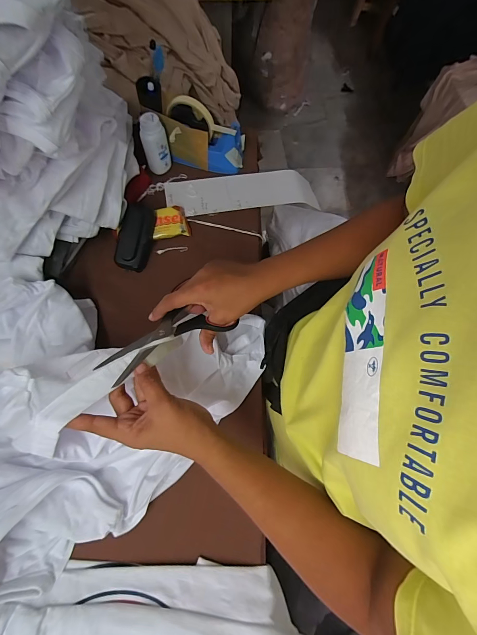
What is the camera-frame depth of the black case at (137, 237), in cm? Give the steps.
Edges: (141, 203), (129, 270)
Actual span across the view ~ 11.8 cm
Span in the image = sqrt((141 - 129)**2 + (270 - 203)**2) = 68 px
Focal length ~ 300 px
Depth = focal length * actual span / span in the image = 300 * 11.8 / 68 = 52.1 cm
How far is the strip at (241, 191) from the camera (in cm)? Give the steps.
Edges: (164, 196), (311, 188)
Actual span across the view ~ 28.8 cm
Span in the image = sqrt((311 - 164)**2 + (196 - 188)**2) = 147 px
Depth = focal length * actual span / span in the image = 300 * 28.8 / 147 = 58.8 cm
